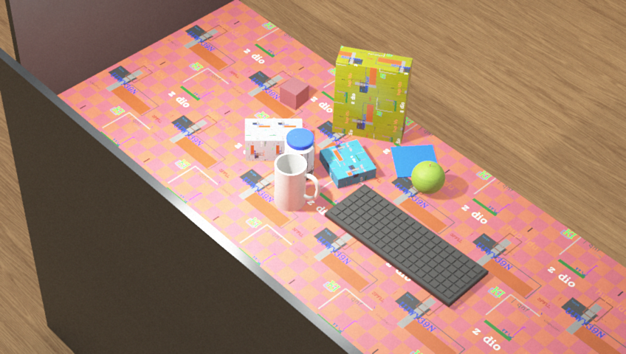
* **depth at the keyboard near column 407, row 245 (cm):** 263
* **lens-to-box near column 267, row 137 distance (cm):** 278
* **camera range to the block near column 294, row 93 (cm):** 292
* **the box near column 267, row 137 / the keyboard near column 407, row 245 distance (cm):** 41
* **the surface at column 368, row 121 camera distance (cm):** 285
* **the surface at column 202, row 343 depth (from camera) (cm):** 268
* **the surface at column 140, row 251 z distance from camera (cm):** 269
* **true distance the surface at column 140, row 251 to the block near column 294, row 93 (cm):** 54
